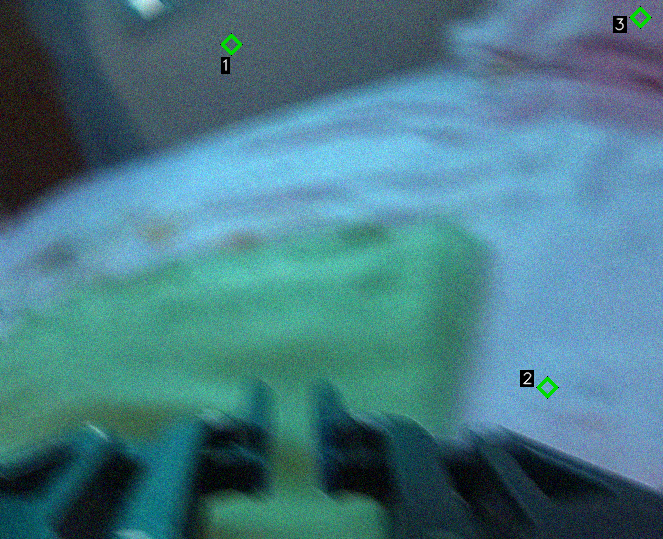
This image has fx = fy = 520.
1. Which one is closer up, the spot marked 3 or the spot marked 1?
the spot marked 3
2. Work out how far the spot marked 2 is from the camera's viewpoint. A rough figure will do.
~215mm
